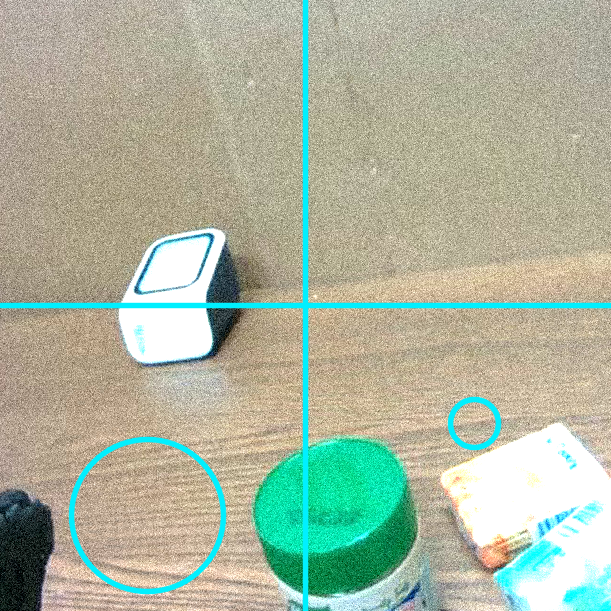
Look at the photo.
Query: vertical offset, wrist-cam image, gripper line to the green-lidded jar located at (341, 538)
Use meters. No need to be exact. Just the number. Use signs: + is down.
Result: 0.11
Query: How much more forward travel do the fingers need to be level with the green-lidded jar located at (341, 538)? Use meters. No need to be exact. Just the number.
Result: 0.10
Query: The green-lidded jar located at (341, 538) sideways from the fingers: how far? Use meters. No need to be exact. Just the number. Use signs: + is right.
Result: -0.01
